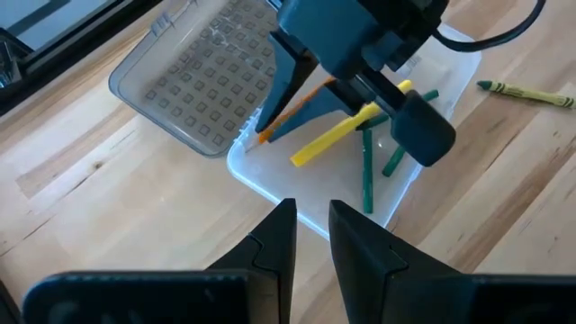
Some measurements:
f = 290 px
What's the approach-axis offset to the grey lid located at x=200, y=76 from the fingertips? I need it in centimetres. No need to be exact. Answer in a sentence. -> Counting only the direction the gripper points, the grey lid located at x=200, y=76 is ahead of the jaw tips by 21 cm.
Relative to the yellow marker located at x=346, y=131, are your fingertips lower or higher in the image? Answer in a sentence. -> The fingertips are lower in the image.
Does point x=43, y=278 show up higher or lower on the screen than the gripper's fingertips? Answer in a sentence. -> Point x=43, y=278 is lower in the picture.
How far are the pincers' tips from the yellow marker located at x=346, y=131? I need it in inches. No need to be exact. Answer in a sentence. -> The gap between the jaw tips and the yellow marker located at x=346, y=131 is about 7 in.
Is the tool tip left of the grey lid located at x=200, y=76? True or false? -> False
